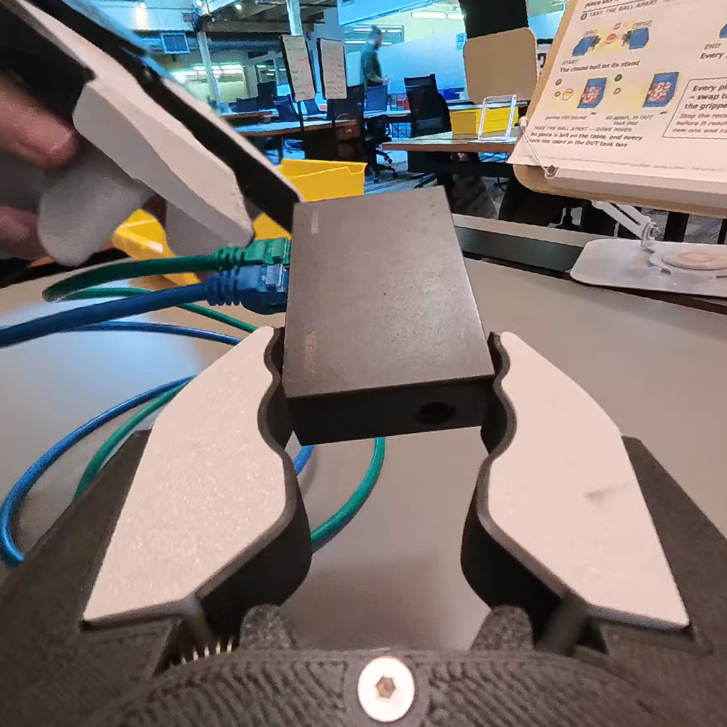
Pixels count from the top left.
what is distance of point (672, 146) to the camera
Roughly 0.359 m.
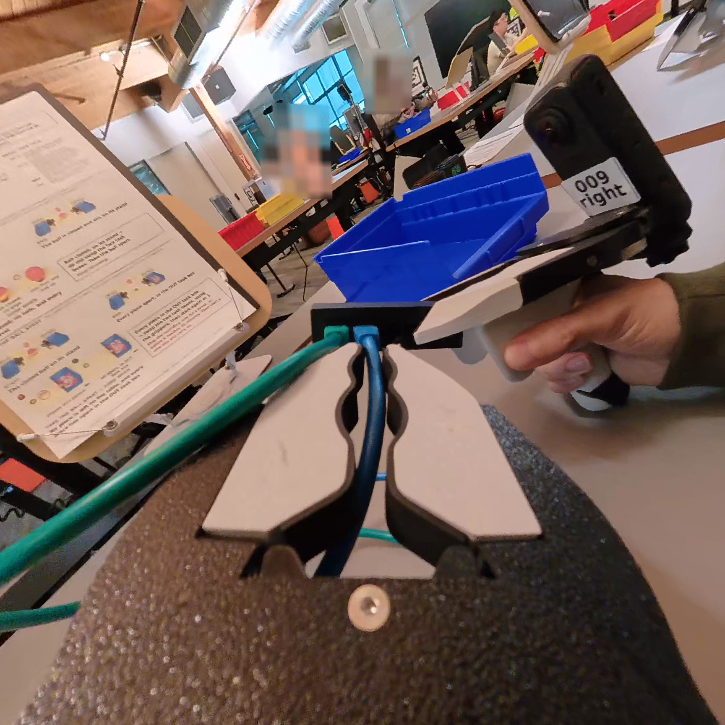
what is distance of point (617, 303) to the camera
Roughly 0.179 m.
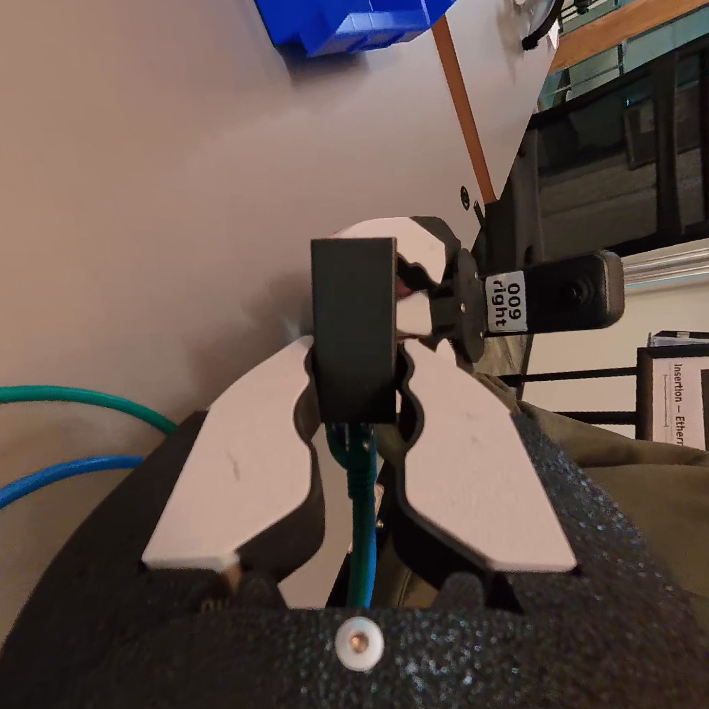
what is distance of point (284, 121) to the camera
Roughly 0.309 m.
